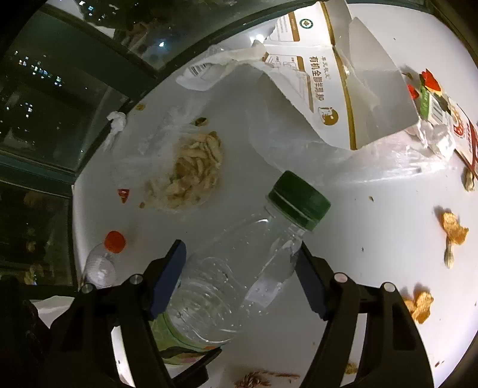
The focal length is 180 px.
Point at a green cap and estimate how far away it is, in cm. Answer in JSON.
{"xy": [299, 200], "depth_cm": 8.3}
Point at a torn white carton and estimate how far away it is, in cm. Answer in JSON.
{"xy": [344, 89], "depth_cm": 13.5}
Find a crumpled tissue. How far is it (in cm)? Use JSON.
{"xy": [115, 127], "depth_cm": 30.6}
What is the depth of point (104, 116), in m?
0.32
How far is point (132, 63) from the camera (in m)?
0.22
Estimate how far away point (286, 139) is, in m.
0.16
